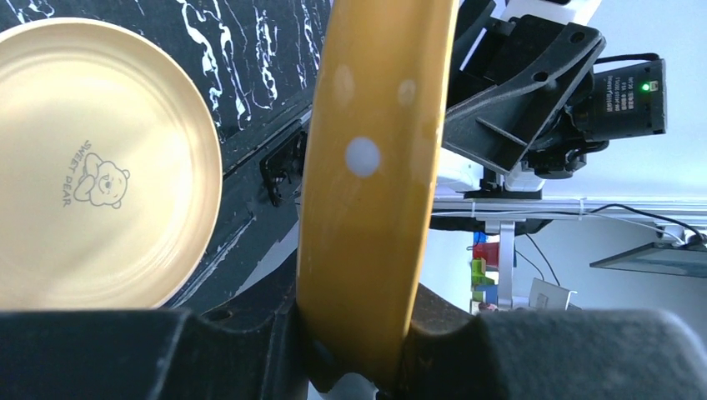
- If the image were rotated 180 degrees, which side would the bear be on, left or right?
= right
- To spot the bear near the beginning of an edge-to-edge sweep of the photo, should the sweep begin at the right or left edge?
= left
